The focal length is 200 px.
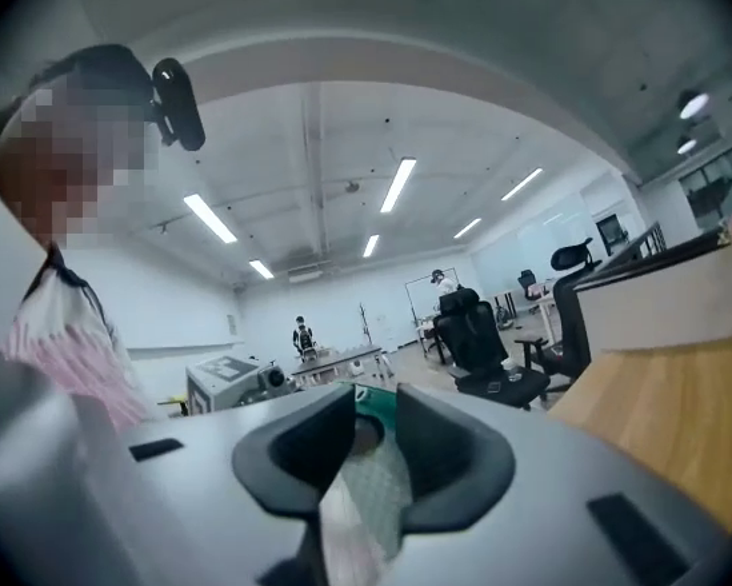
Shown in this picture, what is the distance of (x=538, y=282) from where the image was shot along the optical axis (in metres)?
3.945

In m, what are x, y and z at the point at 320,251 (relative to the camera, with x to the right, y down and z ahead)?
(-1.279, -1.155, 5.476)

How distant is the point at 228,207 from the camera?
9.251ft

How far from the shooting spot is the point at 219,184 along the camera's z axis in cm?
231.2

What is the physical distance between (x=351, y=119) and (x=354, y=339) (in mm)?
4983

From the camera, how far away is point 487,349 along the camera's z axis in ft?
4.528

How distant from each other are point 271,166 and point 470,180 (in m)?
4.233

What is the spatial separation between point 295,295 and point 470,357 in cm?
515.8

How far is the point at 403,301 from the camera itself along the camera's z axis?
5770 millimetres

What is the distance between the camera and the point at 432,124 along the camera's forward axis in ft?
7.925

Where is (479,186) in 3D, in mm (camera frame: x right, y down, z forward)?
(2884, -2714, 4262)

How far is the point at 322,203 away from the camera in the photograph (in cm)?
356.5

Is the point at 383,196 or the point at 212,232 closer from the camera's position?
the point at 212,232

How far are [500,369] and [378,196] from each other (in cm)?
388.7

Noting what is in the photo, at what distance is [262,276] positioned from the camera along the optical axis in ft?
18.398

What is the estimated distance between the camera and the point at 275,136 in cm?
195.2

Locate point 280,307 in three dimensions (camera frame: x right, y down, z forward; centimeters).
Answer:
(-246.8, 43.6, 556.9)

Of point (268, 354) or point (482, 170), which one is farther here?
point (268, 354)

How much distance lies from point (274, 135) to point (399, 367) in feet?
14.475

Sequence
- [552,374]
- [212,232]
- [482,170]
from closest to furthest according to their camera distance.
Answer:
[552,374]
[212,232]
[482,170]

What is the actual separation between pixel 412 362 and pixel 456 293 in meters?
2.909

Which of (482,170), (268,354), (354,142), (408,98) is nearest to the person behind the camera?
(408,98)

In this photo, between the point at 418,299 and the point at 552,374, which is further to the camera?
the point at 418,299
